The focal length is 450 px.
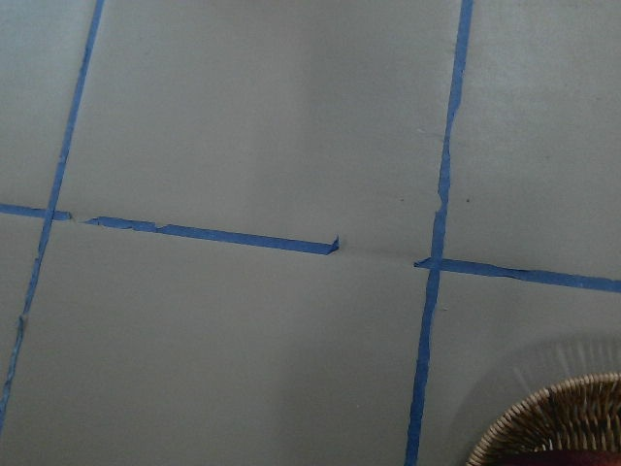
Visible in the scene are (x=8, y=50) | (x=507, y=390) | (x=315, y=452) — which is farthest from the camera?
(x=8, y=50)

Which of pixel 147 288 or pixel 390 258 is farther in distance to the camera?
pixel 147 288

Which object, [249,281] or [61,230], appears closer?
[249,281]

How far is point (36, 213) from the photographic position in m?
0.479

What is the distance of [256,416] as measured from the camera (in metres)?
0.392

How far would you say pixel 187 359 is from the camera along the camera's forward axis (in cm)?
41.4

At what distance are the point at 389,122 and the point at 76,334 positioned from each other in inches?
14.43

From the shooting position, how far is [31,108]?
0.506 m

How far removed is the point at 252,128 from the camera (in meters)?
0.442

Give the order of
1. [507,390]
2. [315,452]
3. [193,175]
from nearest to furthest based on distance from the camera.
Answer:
[507,390]
[315,452]
[193,175]

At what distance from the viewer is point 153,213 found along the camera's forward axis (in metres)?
0.448

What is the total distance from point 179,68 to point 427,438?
0.426 m

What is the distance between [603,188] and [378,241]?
0.186 metres

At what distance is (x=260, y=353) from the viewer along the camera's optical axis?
40.1 cm

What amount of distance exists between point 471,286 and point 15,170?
490 millimetres

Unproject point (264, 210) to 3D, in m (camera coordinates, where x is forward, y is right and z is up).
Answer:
(0.424, -0.045, 0.020)

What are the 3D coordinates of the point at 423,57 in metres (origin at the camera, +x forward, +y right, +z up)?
(0.417, 0.104, 0.161)

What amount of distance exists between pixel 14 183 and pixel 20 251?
3.13 inches

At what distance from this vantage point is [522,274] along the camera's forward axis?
0.365 meters

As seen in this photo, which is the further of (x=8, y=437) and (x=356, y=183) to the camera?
(x=8, y=437)

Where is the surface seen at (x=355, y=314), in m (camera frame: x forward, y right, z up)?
(0.389, 0.038, -0.072)

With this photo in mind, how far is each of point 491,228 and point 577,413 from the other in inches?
5.91

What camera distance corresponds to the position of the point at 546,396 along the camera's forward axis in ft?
1.006
